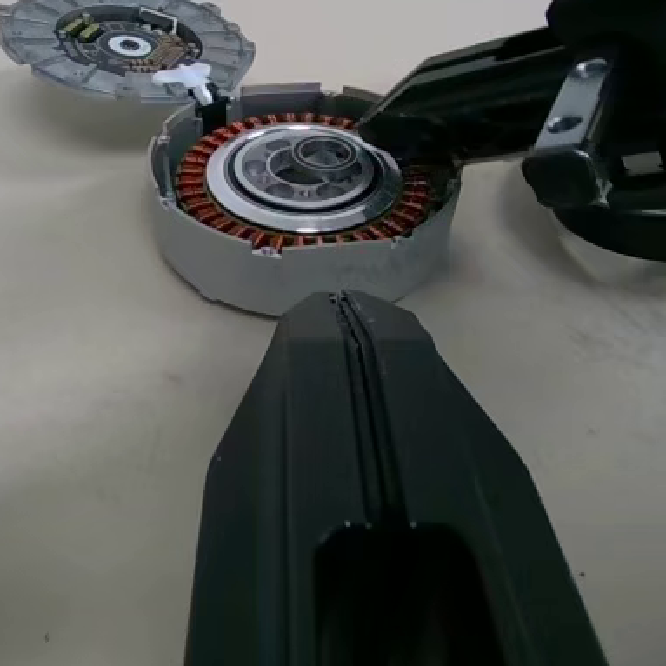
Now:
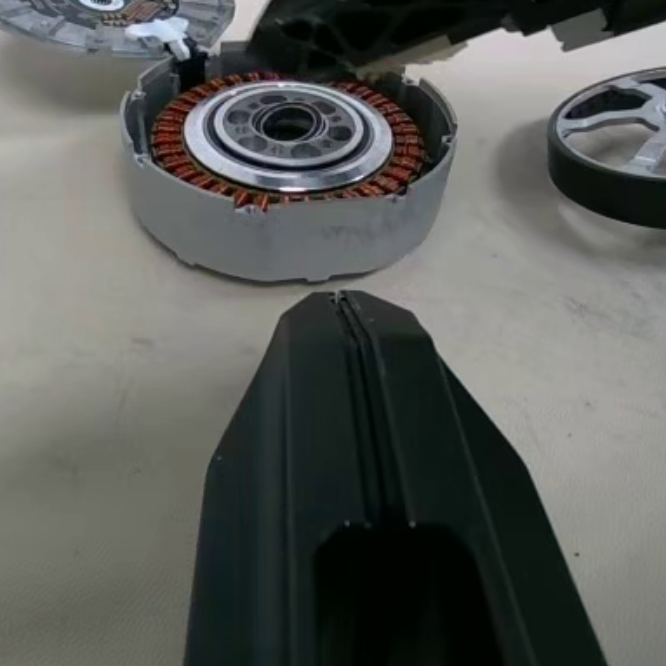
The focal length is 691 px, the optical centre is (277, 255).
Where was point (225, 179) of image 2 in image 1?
[243, 221]
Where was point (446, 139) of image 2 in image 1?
[451, 183]
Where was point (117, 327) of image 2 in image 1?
[148, 364]
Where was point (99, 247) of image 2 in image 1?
[129, 287]
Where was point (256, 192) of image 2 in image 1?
[272, 233]
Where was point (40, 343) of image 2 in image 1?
[78, 380]
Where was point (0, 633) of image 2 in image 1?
[52, 651]
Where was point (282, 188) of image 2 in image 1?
[297, 229]
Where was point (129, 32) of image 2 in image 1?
[156, 78]
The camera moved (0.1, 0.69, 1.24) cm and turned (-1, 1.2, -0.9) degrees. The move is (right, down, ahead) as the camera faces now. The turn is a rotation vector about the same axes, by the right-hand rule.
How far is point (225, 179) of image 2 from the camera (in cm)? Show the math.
Match in image 1: (243, 221)
Lens distortion: small
Without the rotation = (243, 221) rotated by (1, -1.2, 0.9) degrees = (229, 208)
Shift in y = 208 - 179 = 29 px
Pixels from centre = 208 - 255 = -47 px
Depth = (focal length × move down - pixels from centre × move ahead) / shift = (691 × 0.69 - (-47) × 1.24) / 29 = (476.79 - (-58.28)) / 29 = 535.07 / 29 = 18.5 cm
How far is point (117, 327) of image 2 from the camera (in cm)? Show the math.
Match in image 1: (148, 364)
Lens distortion: small
Without the rotation = (148, 364) rotated by (1, -1.2, 0.9) degrees = (132, 350)
Shift in y = 350 - 327 = 23 px
Pixels from centre = 350 - 255 = 95 px
Depth = (focal length × move down - pixels from centre × move ahead) / shift = (691 × 0.69 - 95 × 1.24) / 23 = (476.79 - 117.8) / 23 = 358.99 / 23 = 15.6 cm
